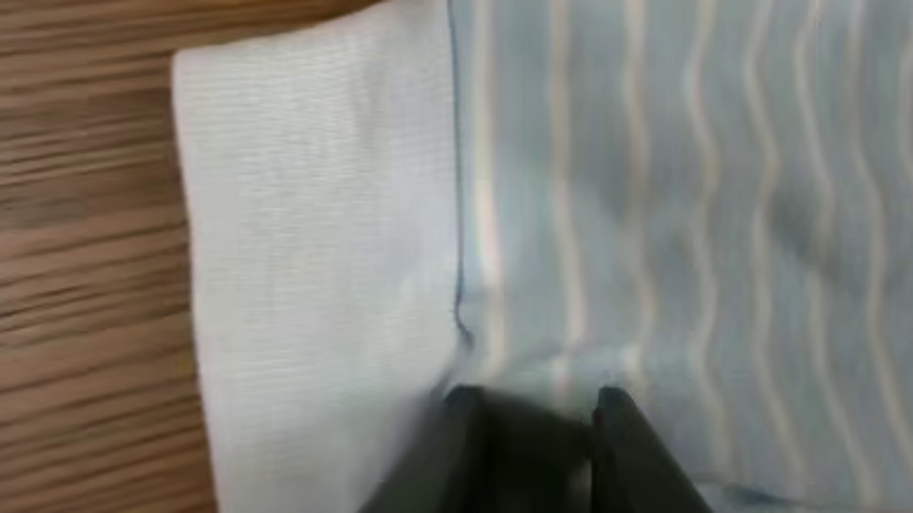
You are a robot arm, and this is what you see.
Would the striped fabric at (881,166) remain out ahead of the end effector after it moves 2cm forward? Yes
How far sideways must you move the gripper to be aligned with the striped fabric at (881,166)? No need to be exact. Right: 5cm
